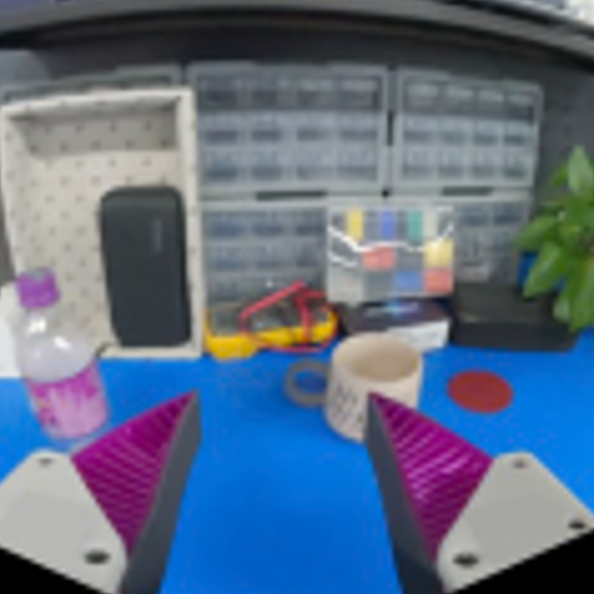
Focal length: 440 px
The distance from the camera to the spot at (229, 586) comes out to 0.30 metres.
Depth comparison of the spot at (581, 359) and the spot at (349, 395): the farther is the spot at (581, 359).
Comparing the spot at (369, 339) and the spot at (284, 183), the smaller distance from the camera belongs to the spot at (369, 339).
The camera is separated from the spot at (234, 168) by 0.57 metres.
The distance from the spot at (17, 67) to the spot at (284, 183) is 0.53 metres.
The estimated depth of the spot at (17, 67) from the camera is 0.58 metres.
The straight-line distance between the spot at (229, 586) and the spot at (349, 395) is 0.22 metres.
